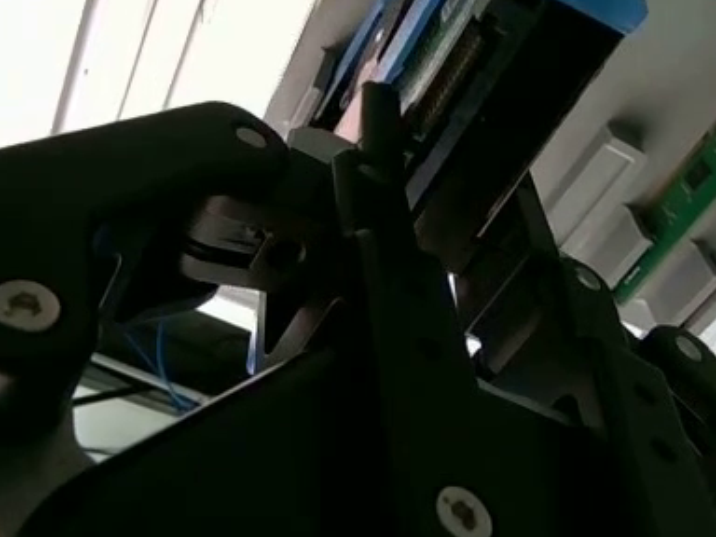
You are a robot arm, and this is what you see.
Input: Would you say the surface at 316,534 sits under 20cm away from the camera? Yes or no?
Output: Yes.
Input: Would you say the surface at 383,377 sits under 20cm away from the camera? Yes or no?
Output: Yes.
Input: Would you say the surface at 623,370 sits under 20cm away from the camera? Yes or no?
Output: Yes.
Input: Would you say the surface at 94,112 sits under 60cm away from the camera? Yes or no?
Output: Yes.
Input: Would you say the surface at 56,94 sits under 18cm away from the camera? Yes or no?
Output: No.
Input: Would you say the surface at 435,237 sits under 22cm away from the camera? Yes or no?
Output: Yes.
